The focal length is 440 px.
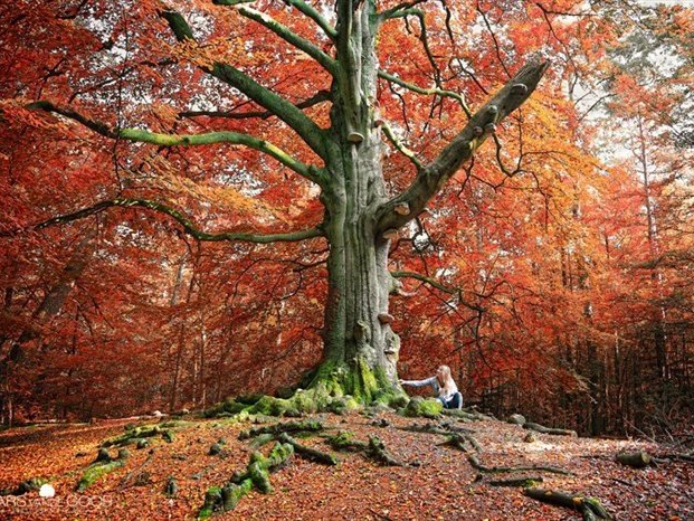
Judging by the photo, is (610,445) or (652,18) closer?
(610,445)

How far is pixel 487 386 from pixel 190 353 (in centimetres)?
1233

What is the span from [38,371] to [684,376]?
16.8m

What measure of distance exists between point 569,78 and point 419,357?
10.8 metres

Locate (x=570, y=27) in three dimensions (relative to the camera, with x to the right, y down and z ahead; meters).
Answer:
(6.45, -6.71, 12.44)

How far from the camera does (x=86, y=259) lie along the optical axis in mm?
8963

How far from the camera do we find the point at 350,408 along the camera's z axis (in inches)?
195

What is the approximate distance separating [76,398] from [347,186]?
41.0 ft

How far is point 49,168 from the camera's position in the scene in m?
8.10

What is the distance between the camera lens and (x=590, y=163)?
20.5 feet

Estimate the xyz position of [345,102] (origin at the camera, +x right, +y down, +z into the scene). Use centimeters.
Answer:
(-1, -231, 636)

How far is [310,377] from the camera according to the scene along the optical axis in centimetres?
585

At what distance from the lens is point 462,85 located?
30.7ft

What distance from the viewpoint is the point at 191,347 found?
1827cm

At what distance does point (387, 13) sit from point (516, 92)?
3.43 meters

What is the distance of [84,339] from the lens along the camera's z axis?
1182 centimetres

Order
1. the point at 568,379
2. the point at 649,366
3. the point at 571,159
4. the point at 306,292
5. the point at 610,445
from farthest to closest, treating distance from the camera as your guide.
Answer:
the point at 649,366
the point at 306,292
the point at 568,379
the point at 571,159
the point at 610,445

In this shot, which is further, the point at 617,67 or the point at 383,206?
the point at 617,67

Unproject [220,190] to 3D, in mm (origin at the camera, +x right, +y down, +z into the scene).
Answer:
(-1771, -982, 6148)

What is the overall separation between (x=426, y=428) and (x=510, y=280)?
6347mm

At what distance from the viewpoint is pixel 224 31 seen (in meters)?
7.89

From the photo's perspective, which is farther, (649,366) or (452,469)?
(649,366)

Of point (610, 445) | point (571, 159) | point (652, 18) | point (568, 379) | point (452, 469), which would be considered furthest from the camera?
point (568, 379)
